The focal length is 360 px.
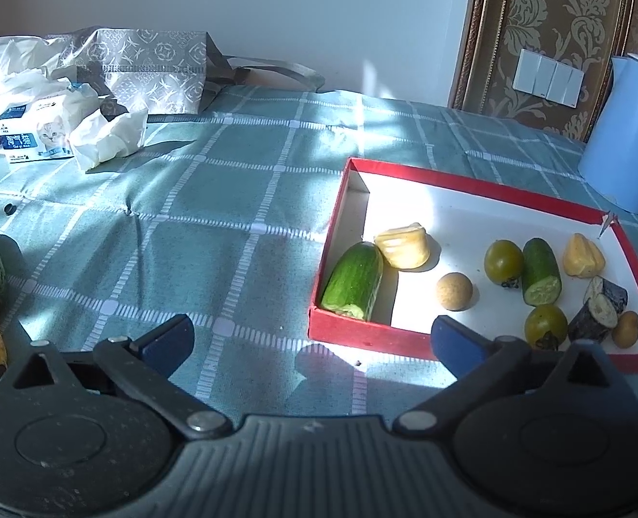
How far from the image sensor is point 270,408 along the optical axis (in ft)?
0.619

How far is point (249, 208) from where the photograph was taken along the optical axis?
1.035 feet

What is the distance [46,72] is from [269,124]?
0.325 meters

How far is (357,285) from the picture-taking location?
8.61 inches

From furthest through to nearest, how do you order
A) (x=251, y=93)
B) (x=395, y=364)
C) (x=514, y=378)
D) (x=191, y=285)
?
(x=251, y=93), (x=191, y=285), (x=395, y=364), (x=514, y=378)

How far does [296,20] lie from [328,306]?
634 millimetres

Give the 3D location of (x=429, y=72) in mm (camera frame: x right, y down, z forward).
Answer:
(230, -378, 644)

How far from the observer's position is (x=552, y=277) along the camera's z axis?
23.8cm

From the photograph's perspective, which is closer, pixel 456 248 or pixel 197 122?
pixel 456 248

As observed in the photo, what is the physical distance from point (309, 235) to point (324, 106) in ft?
0.977

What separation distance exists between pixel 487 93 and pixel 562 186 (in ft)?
0.975

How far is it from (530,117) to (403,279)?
61.4 cm

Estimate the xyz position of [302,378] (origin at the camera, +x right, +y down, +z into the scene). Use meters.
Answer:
(-0.010, 0.071, 0.207)

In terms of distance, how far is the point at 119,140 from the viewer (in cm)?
34.1

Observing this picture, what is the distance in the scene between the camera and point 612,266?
0.296 meters

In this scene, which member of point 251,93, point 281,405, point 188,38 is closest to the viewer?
point 281,405

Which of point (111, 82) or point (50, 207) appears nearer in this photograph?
point (50, 207)

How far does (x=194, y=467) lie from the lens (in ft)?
0.161

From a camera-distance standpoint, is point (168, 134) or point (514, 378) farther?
point (168, 134)

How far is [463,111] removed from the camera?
0.629 metres

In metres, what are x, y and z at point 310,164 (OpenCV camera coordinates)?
(-0.009, -0.102, 0.384)

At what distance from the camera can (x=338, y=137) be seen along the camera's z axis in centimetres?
43.7

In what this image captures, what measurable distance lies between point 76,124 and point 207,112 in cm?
18.3
